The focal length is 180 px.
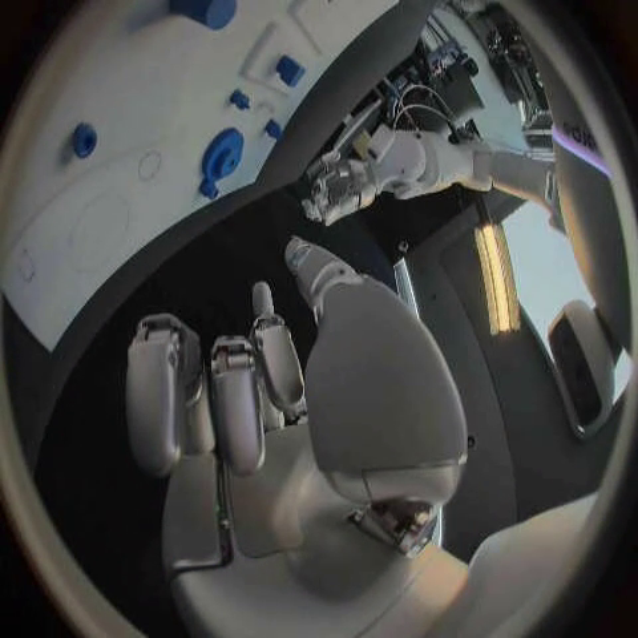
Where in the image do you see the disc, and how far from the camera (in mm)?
(222, 149), 154 mm

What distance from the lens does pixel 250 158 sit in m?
0.246

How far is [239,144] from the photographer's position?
0.170 metres

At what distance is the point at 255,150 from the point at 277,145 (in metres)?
0.073

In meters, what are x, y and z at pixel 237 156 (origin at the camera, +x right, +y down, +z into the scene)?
(-0.097, -0.165, 0.179)

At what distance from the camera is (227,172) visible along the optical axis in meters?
0.184

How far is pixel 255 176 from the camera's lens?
313 millimetres

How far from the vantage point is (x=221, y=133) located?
0.143 metres

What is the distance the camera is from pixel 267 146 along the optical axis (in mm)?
260

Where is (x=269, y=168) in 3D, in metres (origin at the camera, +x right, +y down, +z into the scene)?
(-0.104, -0.280, 0.351)

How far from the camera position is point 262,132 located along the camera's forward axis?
0.689 ft

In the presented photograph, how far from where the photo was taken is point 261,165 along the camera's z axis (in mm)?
296
